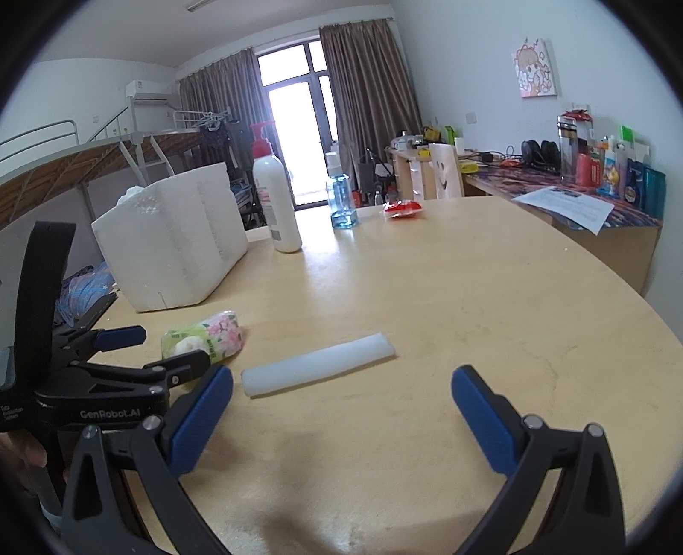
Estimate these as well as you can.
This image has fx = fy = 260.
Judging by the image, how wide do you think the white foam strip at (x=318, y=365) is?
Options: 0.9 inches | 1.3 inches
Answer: 0.9 inches
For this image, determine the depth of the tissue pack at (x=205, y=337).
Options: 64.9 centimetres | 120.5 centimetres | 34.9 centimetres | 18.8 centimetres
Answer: 18.8 centimetres
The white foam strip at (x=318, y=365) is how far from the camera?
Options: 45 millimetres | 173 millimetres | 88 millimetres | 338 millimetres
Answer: 173 millimetres
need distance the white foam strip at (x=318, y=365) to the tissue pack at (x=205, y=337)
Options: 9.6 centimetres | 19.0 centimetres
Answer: 9.6 centimetres
